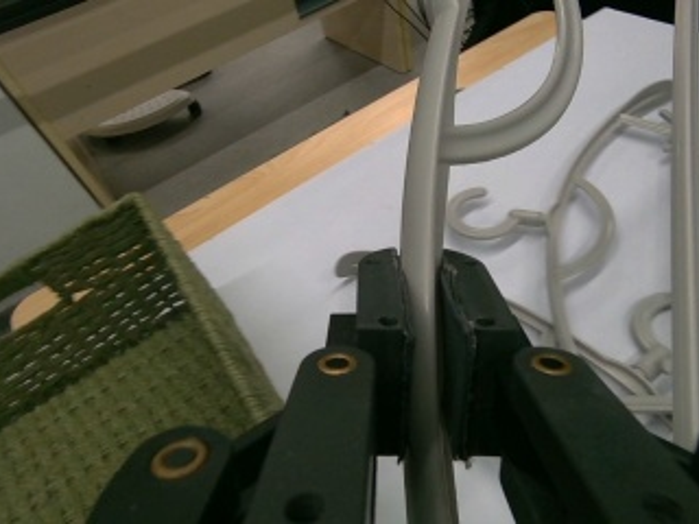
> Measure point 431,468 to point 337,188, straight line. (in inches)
16.2 in.
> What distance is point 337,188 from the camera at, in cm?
48.2 cm.
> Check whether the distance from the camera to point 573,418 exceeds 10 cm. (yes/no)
No.
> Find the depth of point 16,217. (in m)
1.298 m.
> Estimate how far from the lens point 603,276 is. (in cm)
35.1 cm.
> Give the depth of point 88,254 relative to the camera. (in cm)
34.2 cm.
